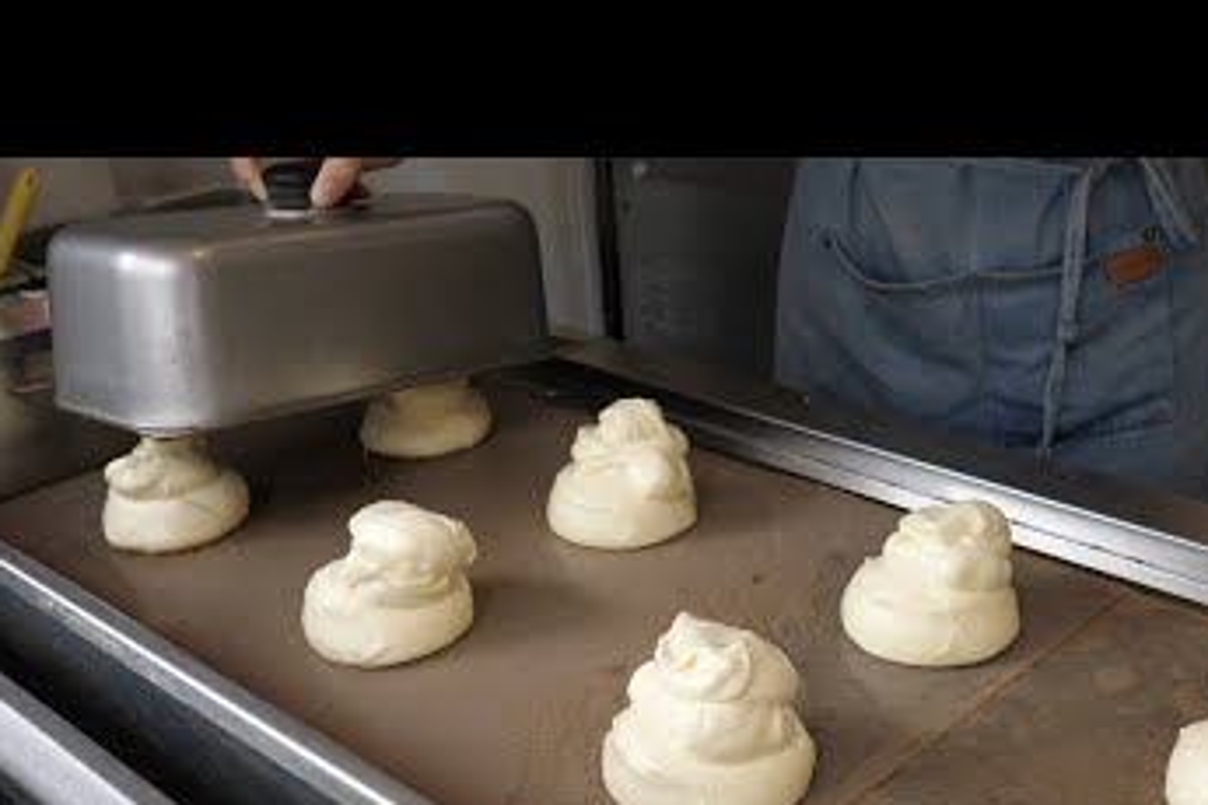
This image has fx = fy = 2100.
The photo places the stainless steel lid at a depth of 5.0 feet.
